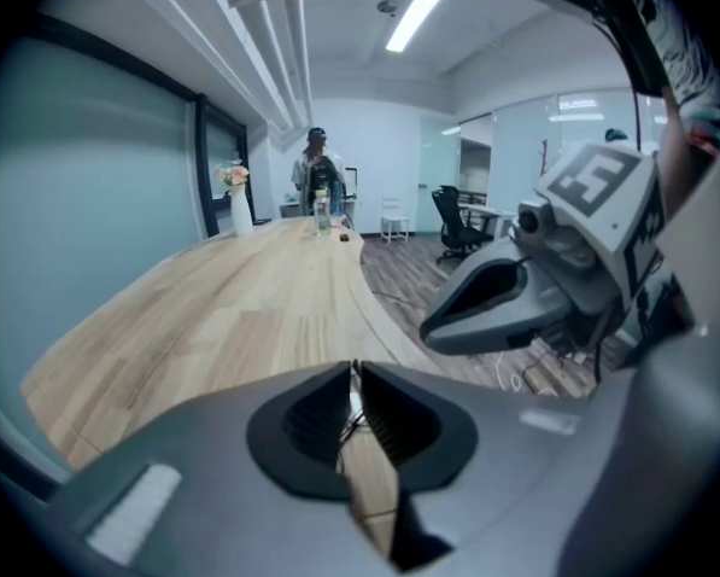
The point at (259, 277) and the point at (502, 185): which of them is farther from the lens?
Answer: The point at (502, 185) sits farther back.
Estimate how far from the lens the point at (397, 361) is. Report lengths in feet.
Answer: Around 0.7 ft.
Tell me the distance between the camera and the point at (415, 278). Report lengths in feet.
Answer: I'd estimate 7.0 ft.
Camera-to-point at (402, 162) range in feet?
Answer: 10.1 ft from the camera.
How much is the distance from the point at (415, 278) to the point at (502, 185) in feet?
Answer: Roughly 7.4 ft.
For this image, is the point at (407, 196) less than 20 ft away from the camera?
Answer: yes
